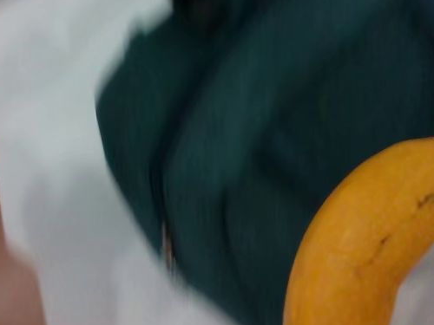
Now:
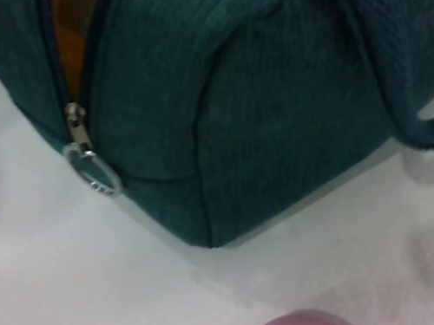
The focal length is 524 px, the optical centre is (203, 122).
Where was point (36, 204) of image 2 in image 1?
[141, 313]
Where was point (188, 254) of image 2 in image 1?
out of view
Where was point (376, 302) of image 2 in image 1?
out of view
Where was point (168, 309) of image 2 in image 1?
out of view
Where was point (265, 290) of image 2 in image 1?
out of view
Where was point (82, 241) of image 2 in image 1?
out of view
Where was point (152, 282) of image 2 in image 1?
out of view
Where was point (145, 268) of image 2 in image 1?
out of view
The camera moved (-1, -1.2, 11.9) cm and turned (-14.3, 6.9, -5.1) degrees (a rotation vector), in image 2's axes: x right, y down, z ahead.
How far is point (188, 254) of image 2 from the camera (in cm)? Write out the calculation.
Match in image 1: out of view, so can't triangulate
Estimated depth ≈ 28.6 cm
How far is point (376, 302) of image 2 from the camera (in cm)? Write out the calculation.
Match in image 1: out of view, so can't triangulate
Estimated depth ≈ 25.8 cm
